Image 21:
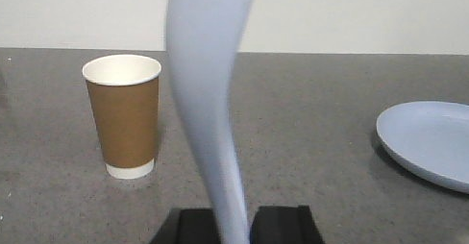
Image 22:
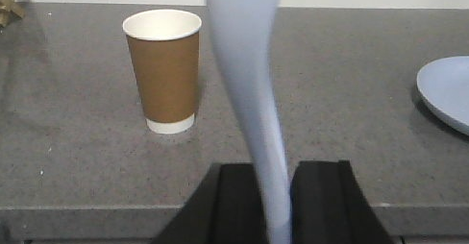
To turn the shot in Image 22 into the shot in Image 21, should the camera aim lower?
no
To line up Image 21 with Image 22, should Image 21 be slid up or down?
up
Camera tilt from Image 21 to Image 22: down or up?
down
